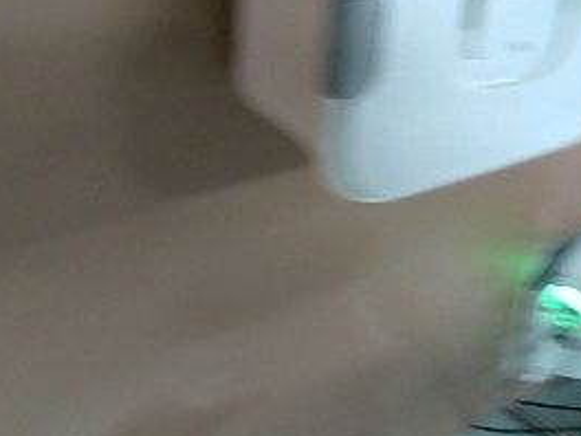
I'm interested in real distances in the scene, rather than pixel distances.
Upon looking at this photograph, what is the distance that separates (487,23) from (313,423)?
1.706ft

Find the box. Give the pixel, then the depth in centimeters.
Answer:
(491, 5), 58.2 centimeters

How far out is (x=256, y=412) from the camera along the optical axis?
871 millimetres

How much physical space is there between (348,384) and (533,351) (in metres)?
0.347

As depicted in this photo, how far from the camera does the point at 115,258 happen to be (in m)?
0.669

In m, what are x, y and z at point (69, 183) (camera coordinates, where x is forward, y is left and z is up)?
(0.612, 0.160, 0.025)

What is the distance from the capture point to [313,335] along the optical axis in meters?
0.877

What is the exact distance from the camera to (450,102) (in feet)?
1.957

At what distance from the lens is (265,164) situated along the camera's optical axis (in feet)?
2.393

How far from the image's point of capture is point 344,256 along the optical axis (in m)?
0.854

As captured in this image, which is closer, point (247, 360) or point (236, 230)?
point (236, 230)

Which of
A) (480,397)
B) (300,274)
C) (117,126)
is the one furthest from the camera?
(480,397)

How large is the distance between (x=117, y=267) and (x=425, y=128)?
0.264m

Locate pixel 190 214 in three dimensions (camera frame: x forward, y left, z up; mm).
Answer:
(699, 82, 3)

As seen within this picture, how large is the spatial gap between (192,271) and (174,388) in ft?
0.396

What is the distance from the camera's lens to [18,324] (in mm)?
636

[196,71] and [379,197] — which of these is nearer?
[379,197]

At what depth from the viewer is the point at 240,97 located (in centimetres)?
68.1
